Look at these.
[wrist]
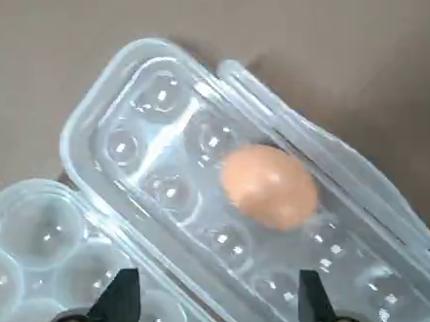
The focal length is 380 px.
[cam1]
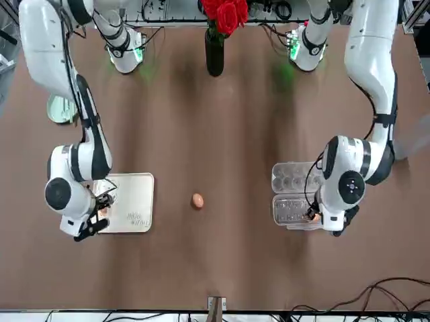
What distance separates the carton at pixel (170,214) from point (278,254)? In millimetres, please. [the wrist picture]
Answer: 76 mm
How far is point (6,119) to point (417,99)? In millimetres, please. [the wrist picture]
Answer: 273 mm
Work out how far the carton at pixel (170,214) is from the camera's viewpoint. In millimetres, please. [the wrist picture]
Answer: 256 mm
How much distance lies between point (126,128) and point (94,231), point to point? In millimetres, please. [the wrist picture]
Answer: 72 mm
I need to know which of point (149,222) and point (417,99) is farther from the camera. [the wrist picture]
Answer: point (149,222)
